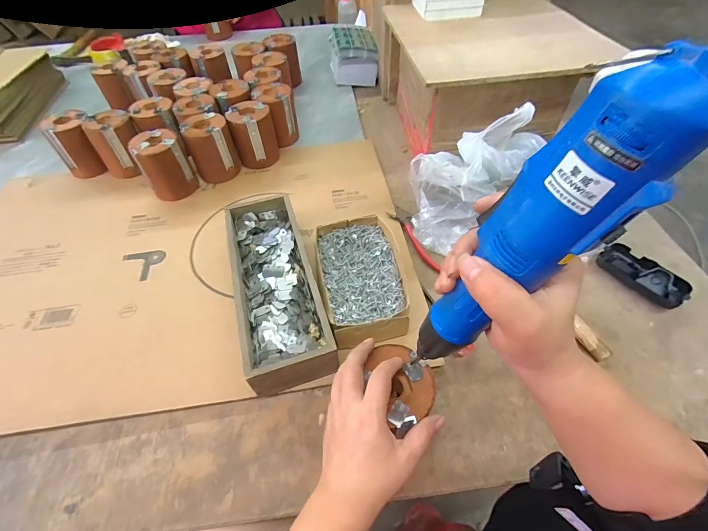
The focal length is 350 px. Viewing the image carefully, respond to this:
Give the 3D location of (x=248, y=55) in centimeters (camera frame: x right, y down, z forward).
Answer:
(-23.4, -46.6, 77.3)

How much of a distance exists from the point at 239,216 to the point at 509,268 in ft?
1.445

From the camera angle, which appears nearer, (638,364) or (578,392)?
(578,392)

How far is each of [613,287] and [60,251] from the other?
33.47 inches

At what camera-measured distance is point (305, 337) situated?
428 millimetres

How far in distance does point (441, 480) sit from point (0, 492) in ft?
1.535

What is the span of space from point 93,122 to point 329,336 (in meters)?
0.593

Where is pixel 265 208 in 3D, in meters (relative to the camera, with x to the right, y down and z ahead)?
(-0.138, -0.088, 0.542)

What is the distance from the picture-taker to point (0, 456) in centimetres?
39.4

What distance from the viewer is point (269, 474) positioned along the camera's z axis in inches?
14.68

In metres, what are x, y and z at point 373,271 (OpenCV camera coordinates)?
(0.027, 0.008, 0.489)

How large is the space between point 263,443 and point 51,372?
291 mm

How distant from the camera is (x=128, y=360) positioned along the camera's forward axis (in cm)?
44.9

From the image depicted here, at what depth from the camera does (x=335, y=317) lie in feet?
1.413

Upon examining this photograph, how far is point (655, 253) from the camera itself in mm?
549

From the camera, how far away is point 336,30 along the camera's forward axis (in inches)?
34.21

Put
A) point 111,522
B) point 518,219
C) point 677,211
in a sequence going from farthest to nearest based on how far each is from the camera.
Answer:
1. point 677,211
2. point 111,522
3. point 518,219

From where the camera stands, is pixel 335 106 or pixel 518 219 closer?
pixel 518 219

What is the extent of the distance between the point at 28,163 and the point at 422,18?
0.839 metres

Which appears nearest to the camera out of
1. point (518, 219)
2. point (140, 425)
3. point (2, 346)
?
point (518, 219)

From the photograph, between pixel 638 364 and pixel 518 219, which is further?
pixel 638 364

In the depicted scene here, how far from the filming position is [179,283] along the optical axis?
519mm

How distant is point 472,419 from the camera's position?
1.314 feet
